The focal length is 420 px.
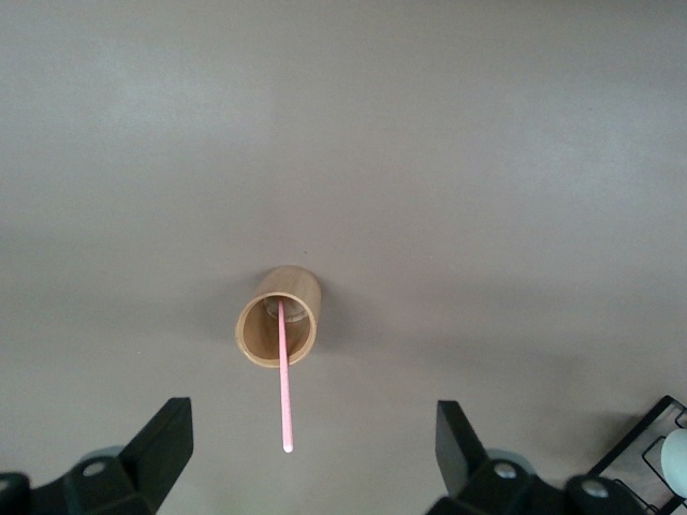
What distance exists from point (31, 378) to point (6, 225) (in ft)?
0.682

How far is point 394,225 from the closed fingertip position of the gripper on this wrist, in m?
0.380

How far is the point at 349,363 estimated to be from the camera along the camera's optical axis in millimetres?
560

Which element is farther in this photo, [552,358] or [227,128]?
[552,358]

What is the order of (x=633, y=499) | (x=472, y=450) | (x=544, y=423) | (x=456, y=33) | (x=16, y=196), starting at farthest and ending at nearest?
(x=544, y=423) > (x=16, y=196) > (x=456, y=33) > (x=472, y=450) > (x=633, y=499)

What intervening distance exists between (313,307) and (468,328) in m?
0.226

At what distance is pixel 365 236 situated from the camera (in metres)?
0.525

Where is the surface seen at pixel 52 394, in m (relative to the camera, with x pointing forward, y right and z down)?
(0.564, -0.403, 0.185)

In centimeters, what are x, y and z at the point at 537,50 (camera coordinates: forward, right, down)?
(48.3, 22.5, -24.5)

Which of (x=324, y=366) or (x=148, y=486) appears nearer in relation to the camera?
(x=148, y=486)

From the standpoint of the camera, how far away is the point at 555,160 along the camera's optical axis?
1.669 feet

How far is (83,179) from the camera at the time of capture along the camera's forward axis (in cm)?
50.7

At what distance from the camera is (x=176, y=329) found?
1.795ft

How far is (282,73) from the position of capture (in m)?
0.485

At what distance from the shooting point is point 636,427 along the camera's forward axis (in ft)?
1.905

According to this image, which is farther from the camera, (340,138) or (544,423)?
(544,423)

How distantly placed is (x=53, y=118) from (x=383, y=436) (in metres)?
0.588

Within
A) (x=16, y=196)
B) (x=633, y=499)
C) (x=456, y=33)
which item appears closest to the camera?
(x=633, y=499)

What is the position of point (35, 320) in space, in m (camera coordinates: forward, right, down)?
(0.542, -0.409, 0.081)

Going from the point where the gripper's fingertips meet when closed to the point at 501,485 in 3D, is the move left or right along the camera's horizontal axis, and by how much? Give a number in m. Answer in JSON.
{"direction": "right", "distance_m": 0.048}

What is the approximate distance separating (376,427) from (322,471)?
10.4 centimetres

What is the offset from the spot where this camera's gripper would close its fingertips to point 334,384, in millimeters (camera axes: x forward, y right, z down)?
(402, -5, 111)

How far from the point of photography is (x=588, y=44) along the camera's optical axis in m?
0.482

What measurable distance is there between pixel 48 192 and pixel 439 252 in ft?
1.618

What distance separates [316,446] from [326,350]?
148mm

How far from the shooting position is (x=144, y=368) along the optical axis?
55.8 cm

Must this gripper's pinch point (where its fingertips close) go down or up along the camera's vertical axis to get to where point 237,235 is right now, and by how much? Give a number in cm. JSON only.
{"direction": "up", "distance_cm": 9.0}
